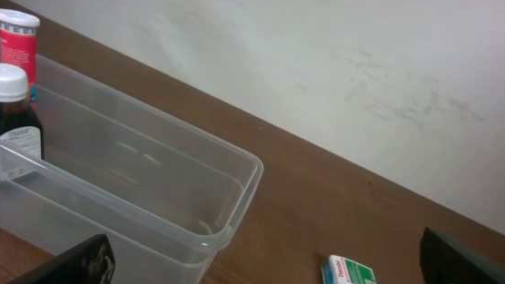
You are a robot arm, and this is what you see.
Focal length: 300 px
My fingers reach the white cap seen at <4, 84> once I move 21 centimetres to the left, 1 centimetre up and 17 centimetres forward.
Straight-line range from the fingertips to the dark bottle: 27 centimetres.
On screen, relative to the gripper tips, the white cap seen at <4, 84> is higher.
